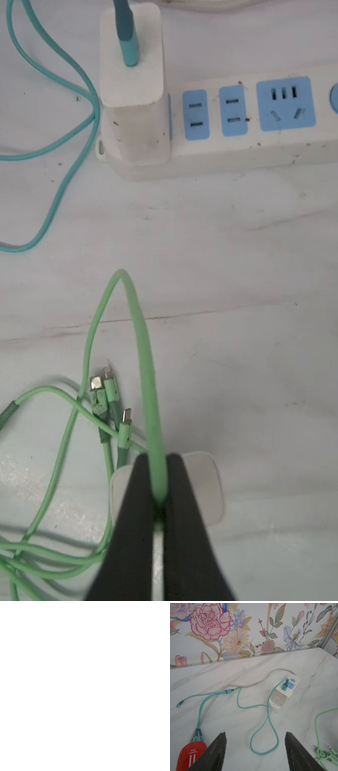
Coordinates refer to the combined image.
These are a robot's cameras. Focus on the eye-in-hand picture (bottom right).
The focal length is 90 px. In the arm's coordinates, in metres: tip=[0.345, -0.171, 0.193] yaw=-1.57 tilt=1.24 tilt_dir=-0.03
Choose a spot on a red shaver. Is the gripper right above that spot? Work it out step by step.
Red shaver: at (191, 753)
Spot straight below the gripper: (248, 764)
Offset right in the picture ~ -0.123 m
Offset up in the picture ~ 0.012 m
Picture right, in the arm's axes = (cos(yaw), sin(yaw)) = (cos(-1.57), sin(-1.57)) = (0.001, -1.000)
Picture up, in the arm's axes = (-sin(yaw), cos(yaw)) = (1.000, 0.001)
Move = offset right * picture right + offset up * picture up = -0.123 * (0.001, -1.000) + 0.012 * (1.000, 0.001) = (0.012, 0.123) m
Goal = tip + move = (0.345, -0.171) + (0.012, 0.123) = (0.357, -0.048) m
Distance to move = sqrt(0.012**2 + 0.123**2) = 0.124 m
Lined up (within 0.02 m)? 0.124 >= 0.02, so no
